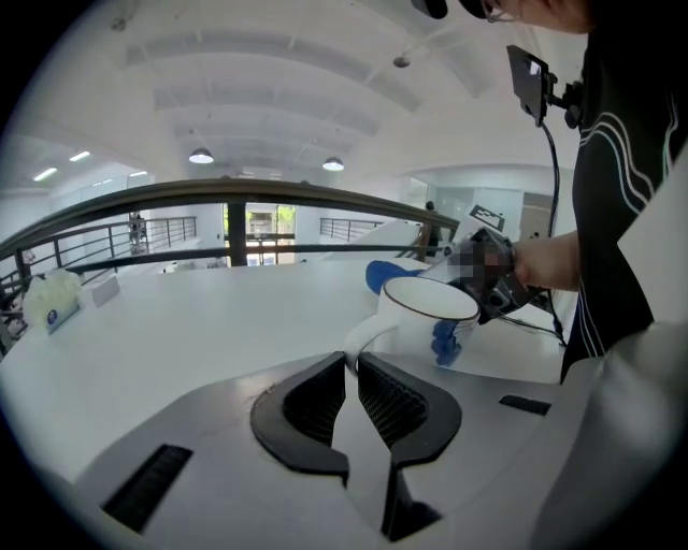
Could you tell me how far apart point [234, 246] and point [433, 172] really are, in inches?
169.5 inches

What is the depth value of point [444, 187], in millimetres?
4222 millimetres

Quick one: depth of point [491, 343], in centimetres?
21.6 centimetres

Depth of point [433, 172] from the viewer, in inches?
126.6 inches

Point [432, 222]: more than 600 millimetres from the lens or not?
yes

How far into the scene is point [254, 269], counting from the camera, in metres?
0.419 metres

